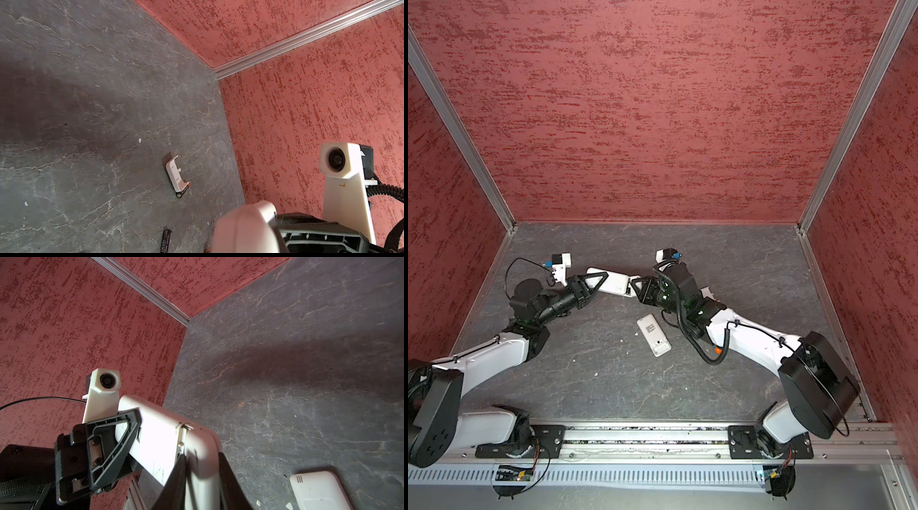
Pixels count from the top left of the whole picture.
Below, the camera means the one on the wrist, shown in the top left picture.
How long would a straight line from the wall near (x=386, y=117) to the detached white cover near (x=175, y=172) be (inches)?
approx 26.0 inches

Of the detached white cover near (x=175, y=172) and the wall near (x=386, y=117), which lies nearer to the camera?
That's the detached white cover.

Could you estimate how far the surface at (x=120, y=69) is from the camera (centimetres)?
Its depth is about 41.1 centimetres.

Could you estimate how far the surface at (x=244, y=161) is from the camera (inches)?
Somewhere near 33.3 inches.

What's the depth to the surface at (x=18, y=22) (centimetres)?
Estimated at 28.9 centimetres.

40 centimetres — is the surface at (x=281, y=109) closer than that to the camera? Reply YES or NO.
NO.

